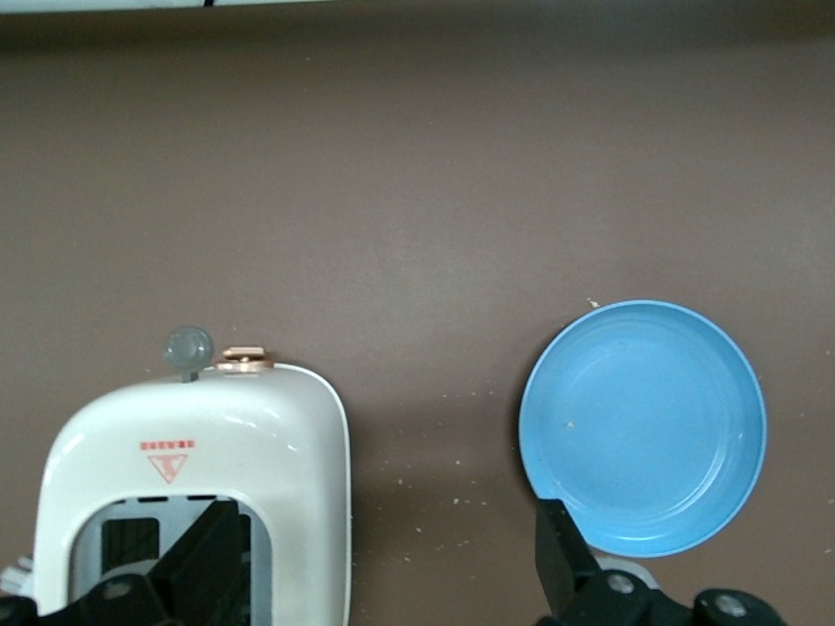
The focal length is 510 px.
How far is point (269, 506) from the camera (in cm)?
23.0
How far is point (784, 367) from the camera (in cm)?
42.6
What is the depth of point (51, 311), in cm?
37.9
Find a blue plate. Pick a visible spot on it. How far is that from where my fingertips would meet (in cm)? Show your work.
Where the fingertips would meet: at (390, 509), depth ~ 16.4 cm
Blue plate: at (642, 423), depth ~ 40.5 cm
Ahead = object depth - fingertip depth = 40.5 - 16.4 = 24.1 cm
Right of the fingertips ~ 18.8 cm
Down from the fingertips ~ 2.2 cm
Distance = sqrt(ahead**2 + right**2 + down**2) = sqrt(24.1**2 + 18.8**2 + 2.2**2) = 30.6 cm
